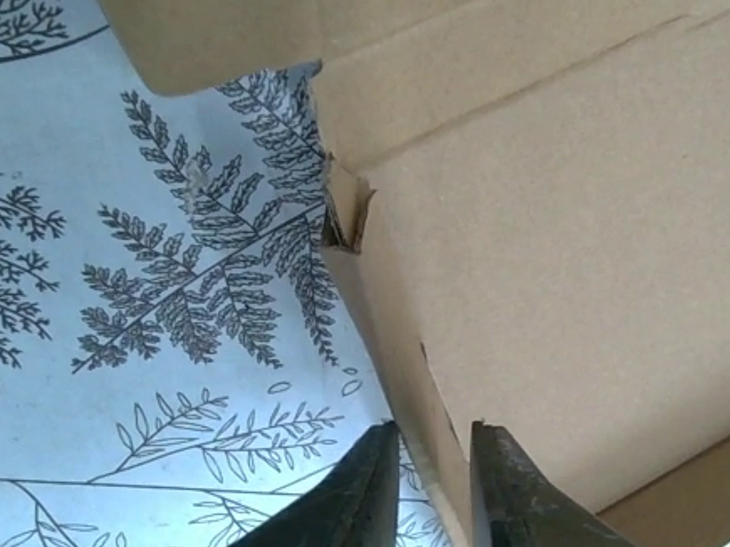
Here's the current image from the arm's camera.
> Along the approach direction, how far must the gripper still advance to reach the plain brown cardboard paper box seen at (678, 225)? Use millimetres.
62 millimetres from the fingertips.
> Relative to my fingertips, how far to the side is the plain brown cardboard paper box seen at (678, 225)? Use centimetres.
6.0 centimetres to the right.
